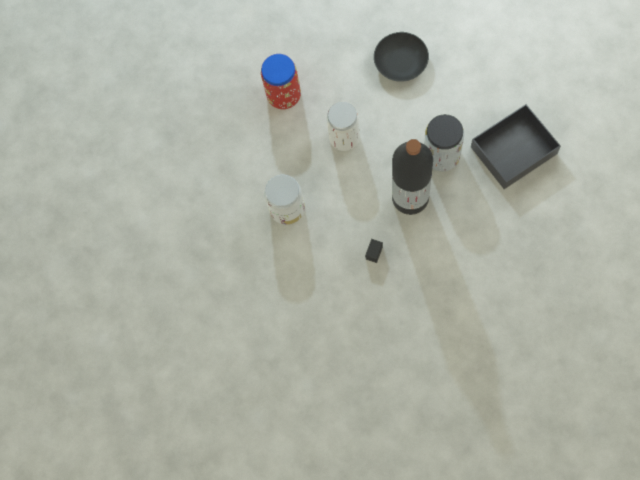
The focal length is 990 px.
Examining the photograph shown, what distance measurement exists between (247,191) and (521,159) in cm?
65.5

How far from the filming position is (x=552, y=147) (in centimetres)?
233.7

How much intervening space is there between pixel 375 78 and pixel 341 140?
0.722 feet

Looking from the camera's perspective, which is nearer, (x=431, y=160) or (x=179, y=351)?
(x=431, y=160)

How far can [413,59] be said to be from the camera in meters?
2.436

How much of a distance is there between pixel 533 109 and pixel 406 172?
47.2 cm

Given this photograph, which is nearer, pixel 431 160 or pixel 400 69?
pixel 431 160

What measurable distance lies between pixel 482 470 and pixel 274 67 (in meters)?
1.023

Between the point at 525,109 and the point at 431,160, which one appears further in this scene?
the point at 525,109

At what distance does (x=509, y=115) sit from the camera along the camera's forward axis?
232.5 centimetres

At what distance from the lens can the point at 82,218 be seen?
2371 mm

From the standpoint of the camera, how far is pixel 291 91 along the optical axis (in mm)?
2344

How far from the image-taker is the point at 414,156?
6.733 feet

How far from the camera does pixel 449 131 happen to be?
2.222 m

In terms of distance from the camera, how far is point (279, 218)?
7.513 feet

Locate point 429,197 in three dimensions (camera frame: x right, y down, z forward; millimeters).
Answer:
(258, -100, 2329)

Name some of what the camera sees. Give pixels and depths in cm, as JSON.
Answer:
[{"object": "block", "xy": [374, 250], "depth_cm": 226.0}]

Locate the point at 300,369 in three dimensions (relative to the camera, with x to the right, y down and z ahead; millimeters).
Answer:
(-44, 292, 2226)
